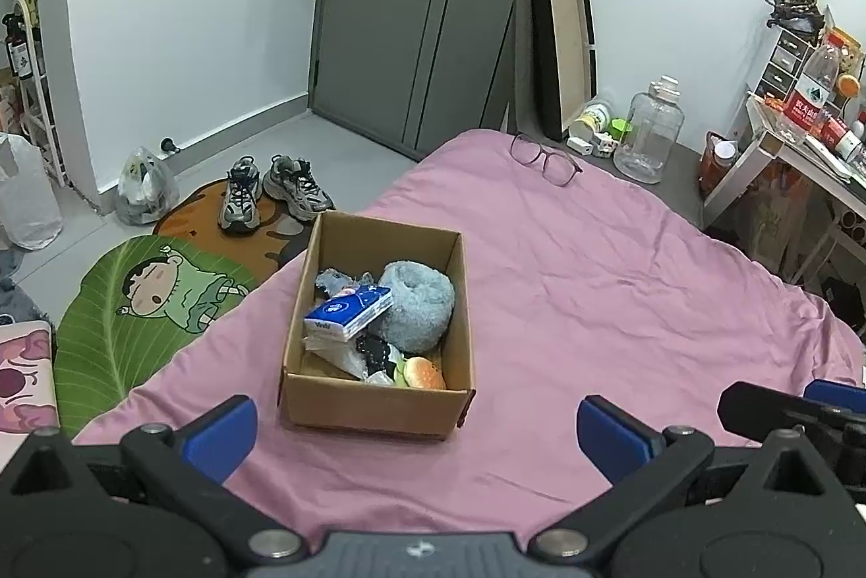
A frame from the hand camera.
Straight-line distance, the blue tissue pack at (341, 317) to the grey fluffy plush at (414, 322): 3.0 inches.
In this image, the depth of the cardboard box at (323, 397) is roughly 15.2 inches.
In this image, the depth of the blue tissue pack at (341, 317) is roughly 16.7 inches.
From where the picture was taken, the grey fluffy plush at (414, 322) is about 18.3 inches away.
The actual length of the blue tissue pack at (341, 317) is close to 3.3 inches.
